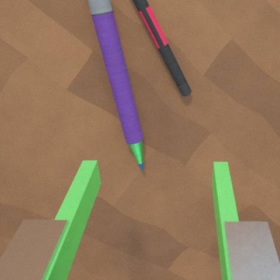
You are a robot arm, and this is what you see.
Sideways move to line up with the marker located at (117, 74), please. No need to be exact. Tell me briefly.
Maybe 29 millimeters to the left.
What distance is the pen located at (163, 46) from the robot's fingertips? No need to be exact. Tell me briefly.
My estimate: 91 millimeters.
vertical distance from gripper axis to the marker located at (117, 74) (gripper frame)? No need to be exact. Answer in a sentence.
Offset is 31 millimeters up.
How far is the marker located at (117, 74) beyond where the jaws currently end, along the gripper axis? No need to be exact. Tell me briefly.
Around 65 millimeters to go.
